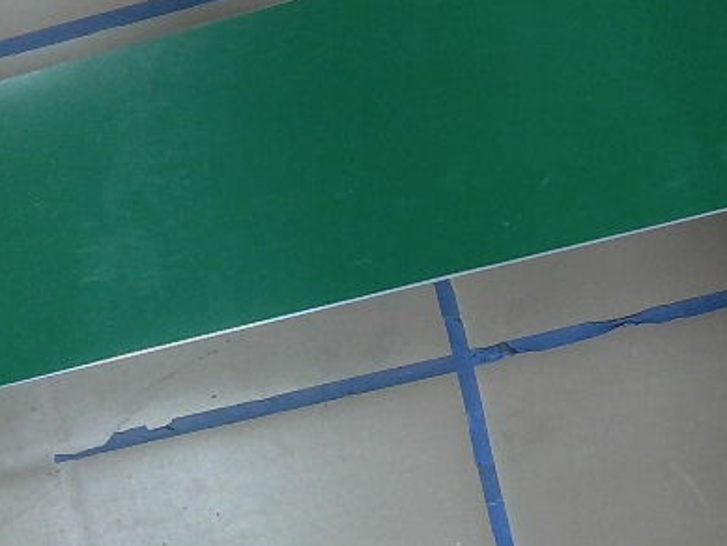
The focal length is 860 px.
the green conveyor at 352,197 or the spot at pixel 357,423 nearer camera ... The green conveyor at 352,197.
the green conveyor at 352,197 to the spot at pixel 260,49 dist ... 3.4 in.
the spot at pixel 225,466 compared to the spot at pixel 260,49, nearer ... The spot at pixel 260,49.
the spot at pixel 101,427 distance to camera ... 20.4 in.
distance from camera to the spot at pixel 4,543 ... 20.7 in.
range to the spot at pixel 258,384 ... 20.1 in.
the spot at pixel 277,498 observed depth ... 20.0 in.
